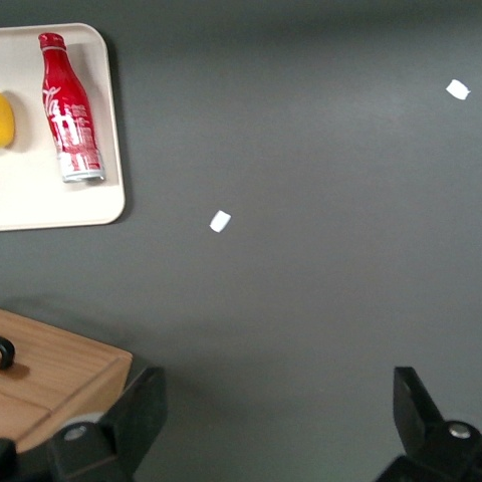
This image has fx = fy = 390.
Looking at this photo's reflection in a mirror, which side of the picture is the tray seen at (x=14, y=196) on, left or right?
Answer:
Right
Would pulling the tray seen at (x=14, y=196) to the right bring it closer to the centre of the photo?
Answer:
Yes
Suppose the image is cut in two down the middle and only the right piece is saved. Is the coke bottle seen at (x=68, y=109) in the saved piece?
Answer:
No
